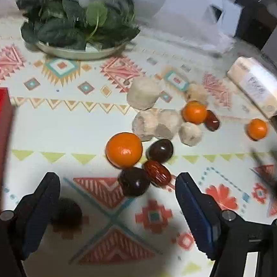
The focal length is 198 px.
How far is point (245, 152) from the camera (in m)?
0.25
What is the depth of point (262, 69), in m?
0.33
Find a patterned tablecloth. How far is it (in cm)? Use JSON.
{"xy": [68, 110], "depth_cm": 22.1}
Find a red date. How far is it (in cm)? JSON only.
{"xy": [157, 172], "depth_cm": 18.0}
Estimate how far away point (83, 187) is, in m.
0.17
